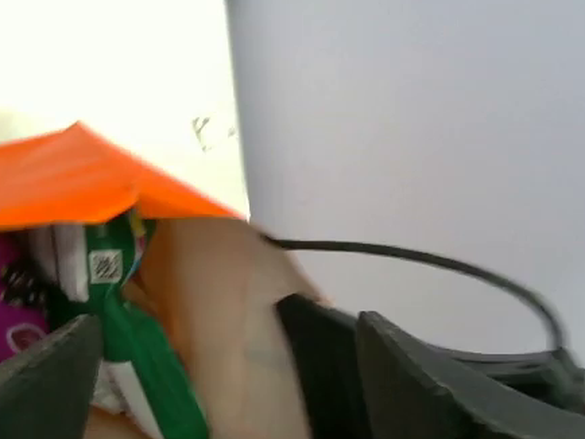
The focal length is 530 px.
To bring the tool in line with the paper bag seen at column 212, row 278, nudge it left.
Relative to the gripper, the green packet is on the left.
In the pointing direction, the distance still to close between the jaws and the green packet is four centimetres.
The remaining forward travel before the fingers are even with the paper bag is nine centimetres.
